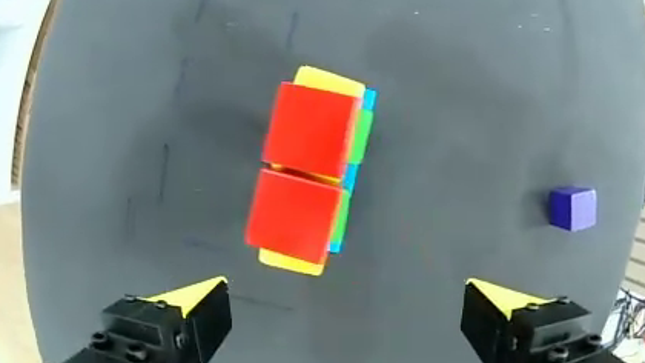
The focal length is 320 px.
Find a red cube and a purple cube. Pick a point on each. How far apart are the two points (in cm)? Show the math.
Red cube: at (294, 208), depth ≈ 11.4 cm
Purple cube: at (570, 203), depth ≈ 20.7 cm
Offset across the image ≈ 19.5 cm
Depth offset = 20.7 - 11.4 = 9.3 cm
Straight-line distance = sqrt(offset across the image^2 + depth offset^2) = sqrt(19.5^2 + 9.3^2) = 21.6 cm
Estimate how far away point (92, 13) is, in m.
0.228
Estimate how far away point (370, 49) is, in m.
0.232
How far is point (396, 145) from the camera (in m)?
0.233
